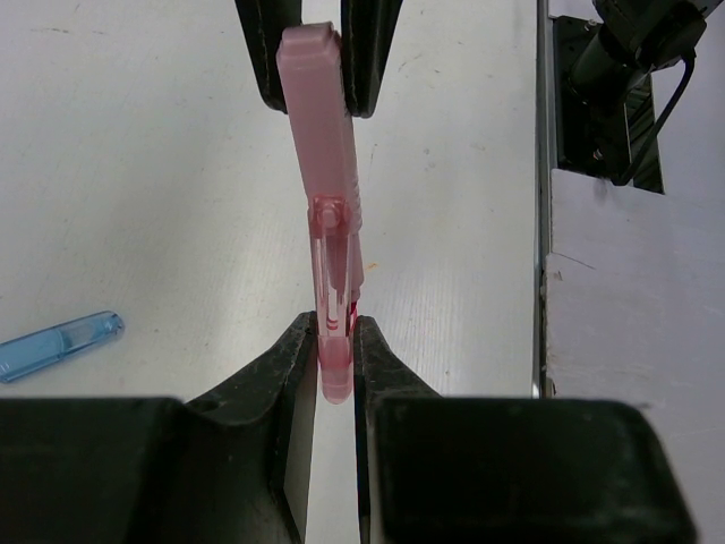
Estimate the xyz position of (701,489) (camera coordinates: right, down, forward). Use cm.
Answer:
(26.8, 16.4, 34.0)

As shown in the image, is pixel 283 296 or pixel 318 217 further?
pixel 283 296

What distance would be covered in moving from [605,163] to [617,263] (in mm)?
104

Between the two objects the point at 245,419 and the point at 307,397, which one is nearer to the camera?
the point at 245,419

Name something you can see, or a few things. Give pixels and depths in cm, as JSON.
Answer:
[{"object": "blue pen", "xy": [59, 345], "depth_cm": 30.8}, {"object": "pink pen", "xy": [329, 215], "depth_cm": 11.1}]

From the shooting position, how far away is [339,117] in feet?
0.33

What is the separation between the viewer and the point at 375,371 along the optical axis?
95 millimetres

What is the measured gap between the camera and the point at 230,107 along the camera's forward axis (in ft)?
1.34

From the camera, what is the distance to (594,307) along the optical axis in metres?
0.38

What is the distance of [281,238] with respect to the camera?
369mm

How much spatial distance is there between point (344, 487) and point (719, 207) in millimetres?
449

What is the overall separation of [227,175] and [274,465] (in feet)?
1.15

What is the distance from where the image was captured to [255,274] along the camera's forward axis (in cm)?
35.6

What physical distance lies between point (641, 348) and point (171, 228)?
0.41 metres

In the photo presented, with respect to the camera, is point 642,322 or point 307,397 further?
point 642,322

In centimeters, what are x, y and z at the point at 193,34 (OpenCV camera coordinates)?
(-15.8, -23.8, 43.4)

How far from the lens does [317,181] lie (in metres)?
0.11

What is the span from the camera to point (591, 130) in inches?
17.43
